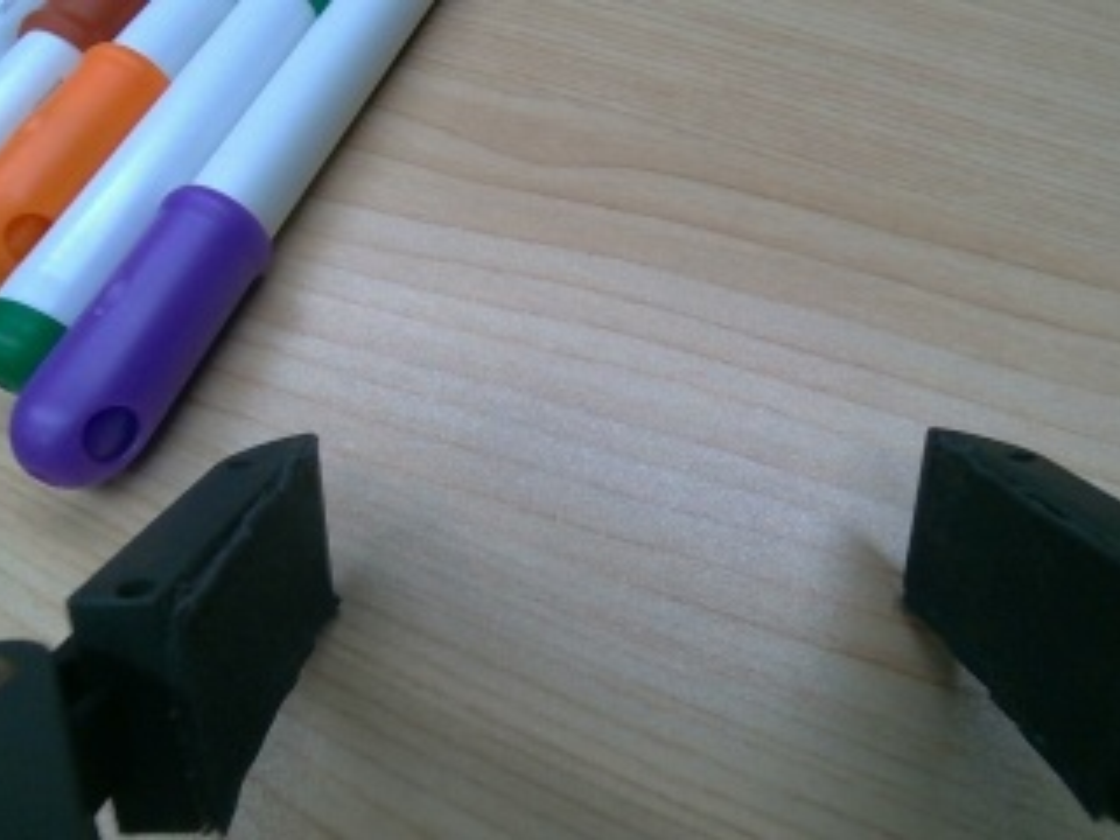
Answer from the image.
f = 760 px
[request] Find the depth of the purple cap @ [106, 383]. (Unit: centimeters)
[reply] 9.8 cm.
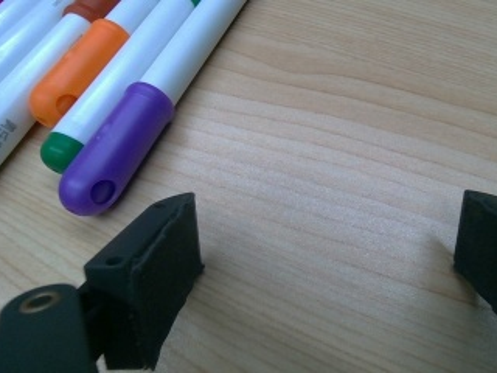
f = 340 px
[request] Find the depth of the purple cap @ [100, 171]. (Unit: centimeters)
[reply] 9.8 cm.
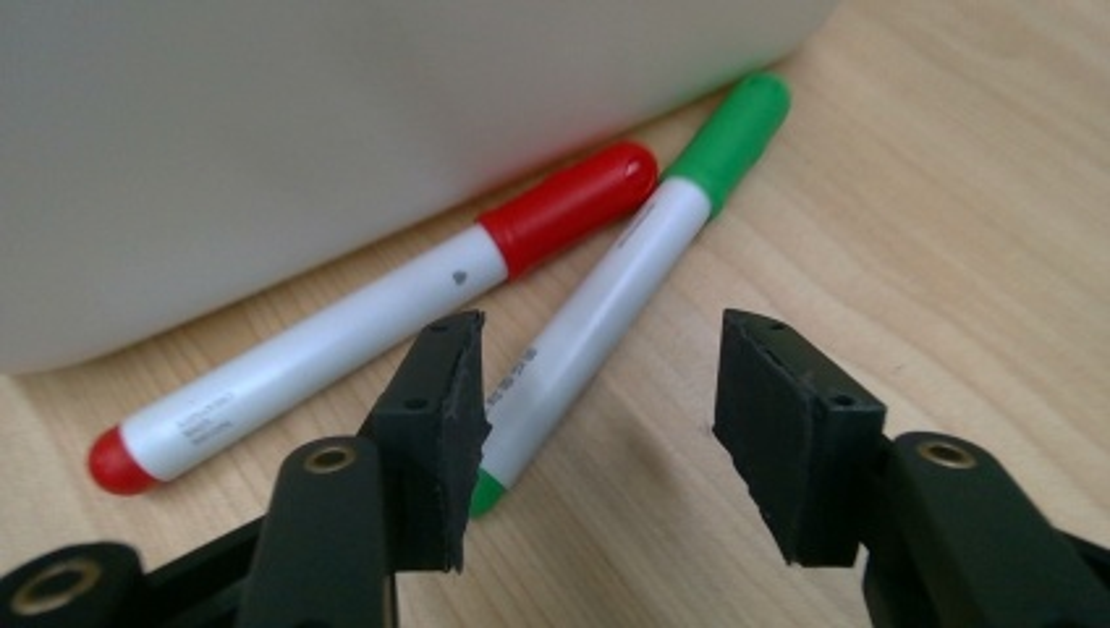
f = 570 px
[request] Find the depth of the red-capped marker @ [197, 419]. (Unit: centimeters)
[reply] 10.9 cm.
